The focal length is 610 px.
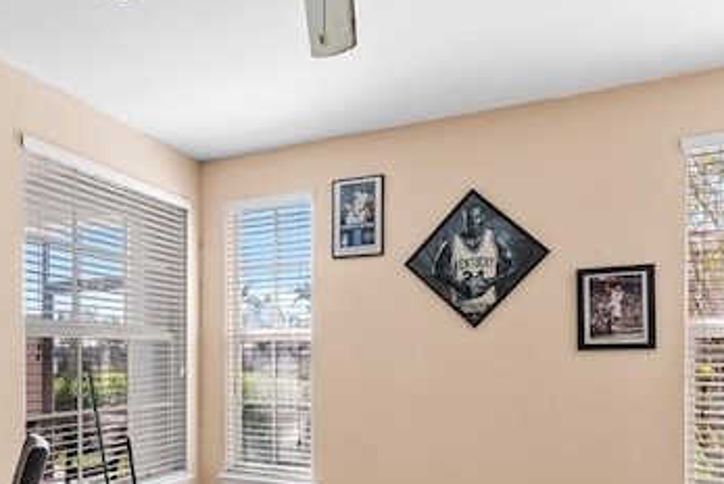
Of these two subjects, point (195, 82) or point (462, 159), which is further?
point (462, 159)

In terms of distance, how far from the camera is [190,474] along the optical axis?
3636 millimetres

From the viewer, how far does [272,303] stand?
3.80 metres

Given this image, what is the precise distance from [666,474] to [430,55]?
2.18m

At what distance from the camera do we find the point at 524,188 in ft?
11.0

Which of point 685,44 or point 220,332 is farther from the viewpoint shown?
point 220,332

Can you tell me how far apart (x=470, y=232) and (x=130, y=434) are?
2.19m

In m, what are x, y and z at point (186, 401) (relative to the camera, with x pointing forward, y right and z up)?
(3.71, -1.14, -1.03)

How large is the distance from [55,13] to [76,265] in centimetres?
124

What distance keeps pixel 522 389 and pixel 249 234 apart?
189cm

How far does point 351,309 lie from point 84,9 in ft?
6.83

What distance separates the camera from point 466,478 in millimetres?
3220

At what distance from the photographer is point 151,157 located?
3584mm

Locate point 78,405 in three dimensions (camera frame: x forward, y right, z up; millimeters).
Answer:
(2868, -1466, -840)

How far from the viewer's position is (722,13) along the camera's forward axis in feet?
8.76

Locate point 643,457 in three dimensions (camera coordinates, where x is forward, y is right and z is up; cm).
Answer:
(298, 129, -102)

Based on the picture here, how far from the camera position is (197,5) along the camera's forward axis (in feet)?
7.55

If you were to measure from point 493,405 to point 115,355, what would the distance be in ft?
6.79

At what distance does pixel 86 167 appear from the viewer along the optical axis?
3048 millimetres

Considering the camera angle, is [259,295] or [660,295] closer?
[660,295]

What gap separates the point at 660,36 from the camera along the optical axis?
9.24ft

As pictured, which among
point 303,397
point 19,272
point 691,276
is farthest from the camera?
point 303,397

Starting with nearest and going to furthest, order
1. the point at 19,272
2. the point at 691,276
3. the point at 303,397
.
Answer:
the point at 19,272
the point at 691,276
the point at 303,397
